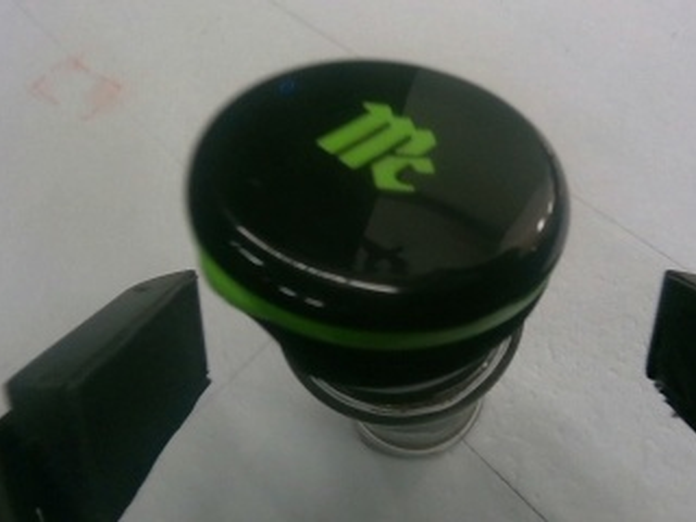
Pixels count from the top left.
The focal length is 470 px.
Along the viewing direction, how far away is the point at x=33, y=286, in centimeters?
18.9
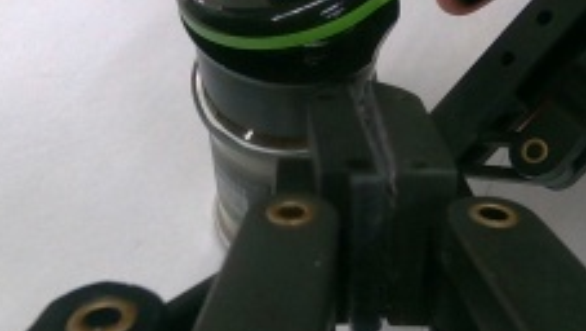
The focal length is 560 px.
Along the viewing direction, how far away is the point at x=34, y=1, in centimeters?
23.7
